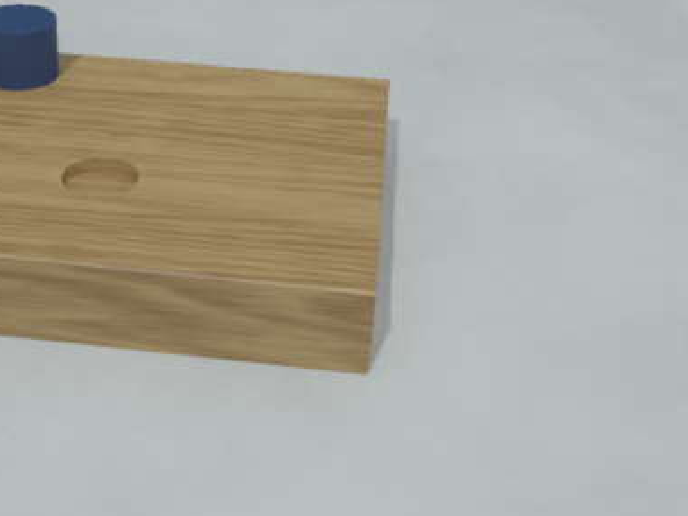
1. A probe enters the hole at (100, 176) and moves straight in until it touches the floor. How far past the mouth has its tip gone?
0.3 centimetres.
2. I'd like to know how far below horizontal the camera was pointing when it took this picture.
33 degrees.
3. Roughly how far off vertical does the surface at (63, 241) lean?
90 degrees.
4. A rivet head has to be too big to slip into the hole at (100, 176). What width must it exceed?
1.8 centimetres.
